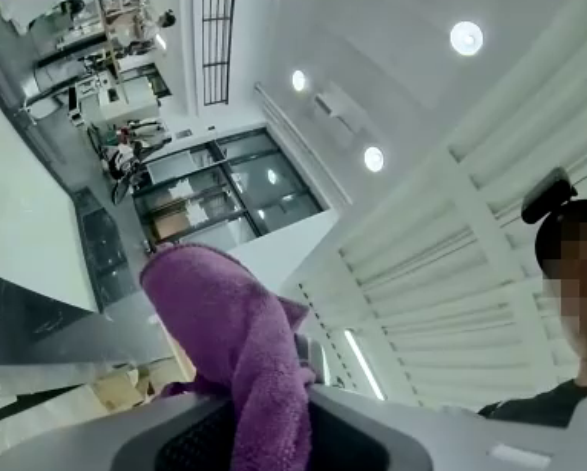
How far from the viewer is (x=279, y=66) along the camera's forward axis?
5.843 m

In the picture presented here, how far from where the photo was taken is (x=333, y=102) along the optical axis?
5.137m

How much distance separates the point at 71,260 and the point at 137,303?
0.992ft

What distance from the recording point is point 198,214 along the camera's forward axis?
5152 millimetres

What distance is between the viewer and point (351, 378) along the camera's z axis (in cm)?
424.2

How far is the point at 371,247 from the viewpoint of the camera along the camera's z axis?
2652 mm

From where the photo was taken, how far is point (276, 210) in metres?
5.861

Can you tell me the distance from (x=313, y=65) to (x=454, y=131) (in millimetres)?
5237

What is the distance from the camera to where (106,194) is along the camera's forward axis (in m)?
2.711

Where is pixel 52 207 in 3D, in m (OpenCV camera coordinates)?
(-0.444, -0.073, 0.306)

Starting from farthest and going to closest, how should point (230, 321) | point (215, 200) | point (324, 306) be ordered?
point (215, 200), point (324, 306), point (230, 321)

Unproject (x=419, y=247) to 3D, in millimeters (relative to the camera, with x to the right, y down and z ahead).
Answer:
(1182, 89, 2100)

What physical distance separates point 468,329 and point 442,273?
0.586m

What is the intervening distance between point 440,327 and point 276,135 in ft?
20.236

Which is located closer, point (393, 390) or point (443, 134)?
point (443, 134)

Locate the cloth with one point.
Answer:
[250,372]

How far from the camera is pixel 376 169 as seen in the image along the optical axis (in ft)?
16.006

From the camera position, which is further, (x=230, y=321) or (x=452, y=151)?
(x=452, y=151)
